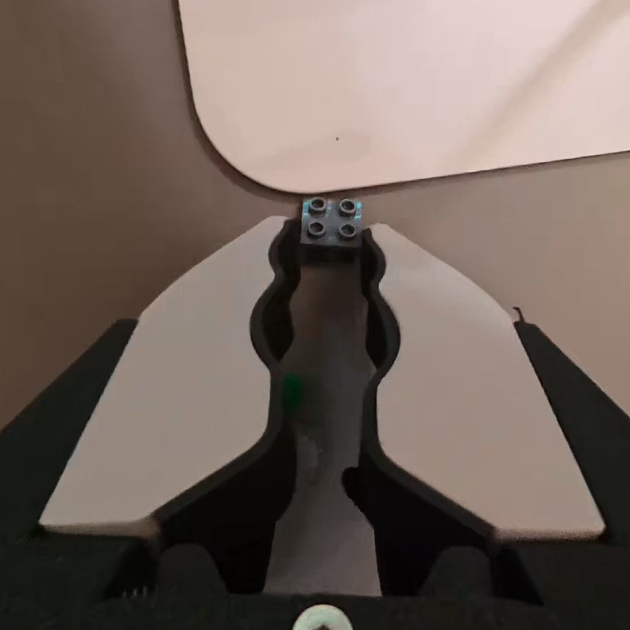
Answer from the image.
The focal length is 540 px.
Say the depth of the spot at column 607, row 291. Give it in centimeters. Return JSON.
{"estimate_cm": 15.4}

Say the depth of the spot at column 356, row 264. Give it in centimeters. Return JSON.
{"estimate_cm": 14.9}

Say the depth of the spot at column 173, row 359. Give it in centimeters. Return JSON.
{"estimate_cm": 8.7}

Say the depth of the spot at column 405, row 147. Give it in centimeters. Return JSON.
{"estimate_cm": 14.3}

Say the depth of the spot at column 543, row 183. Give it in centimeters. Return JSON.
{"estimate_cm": 15.0}

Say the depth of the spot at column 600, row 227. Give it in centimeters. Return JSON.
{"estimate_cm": 15.2}

